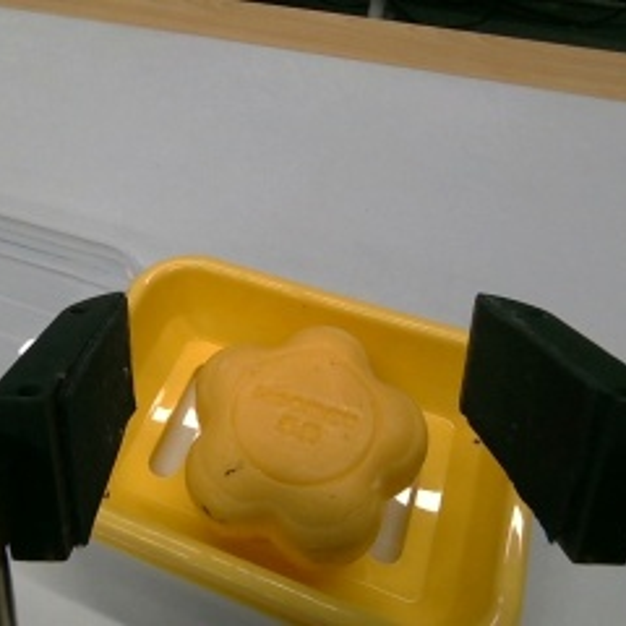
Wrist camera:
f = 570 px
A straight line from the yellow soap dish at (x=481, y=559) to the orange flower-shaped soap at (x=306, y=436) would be 53 millimeters long.
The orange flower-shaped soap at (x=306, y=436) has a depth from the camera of 141 millimeters.
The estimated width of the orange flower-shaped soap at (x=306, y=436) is 61 millimeters.
